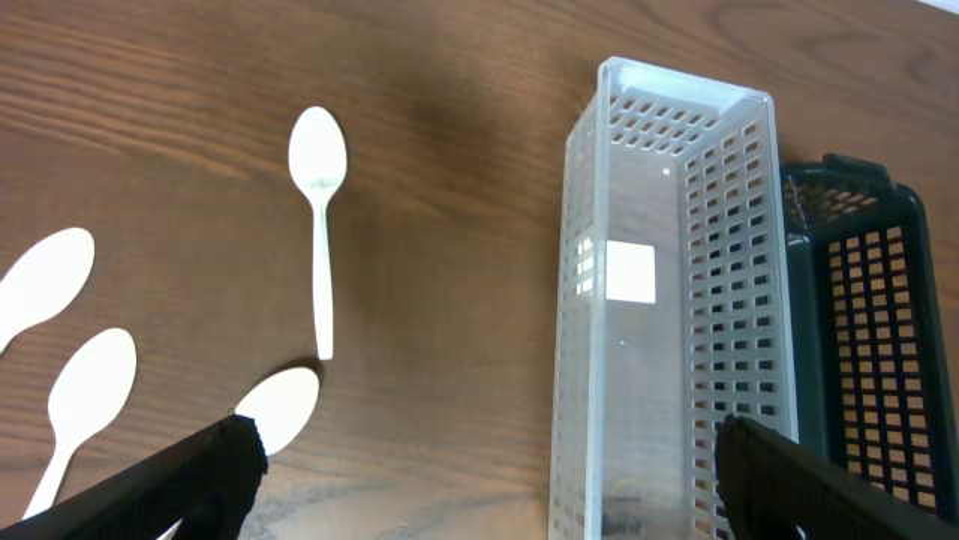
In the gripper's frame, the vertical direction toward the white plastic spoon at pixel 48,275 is down.
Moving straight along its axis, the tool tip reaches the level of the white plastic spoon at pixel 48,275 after 184 mm.
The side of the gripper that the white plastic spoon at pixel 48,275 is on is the left.
